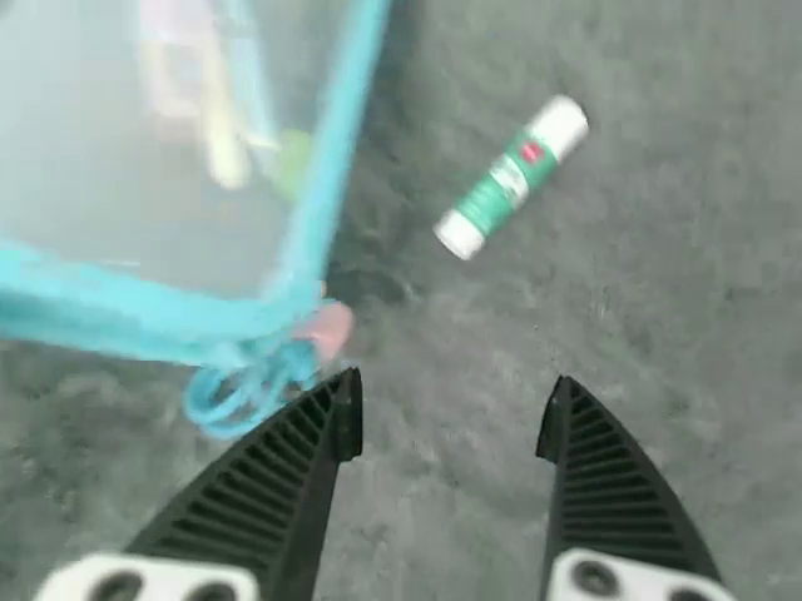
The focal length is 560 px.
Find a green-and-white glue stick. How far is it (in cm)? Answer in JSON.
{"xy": [553, 134], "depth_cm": 27.3}
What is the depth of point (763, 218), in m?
0.275
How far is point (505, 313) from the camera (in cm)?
26.8
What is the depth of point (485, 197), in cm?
25.6
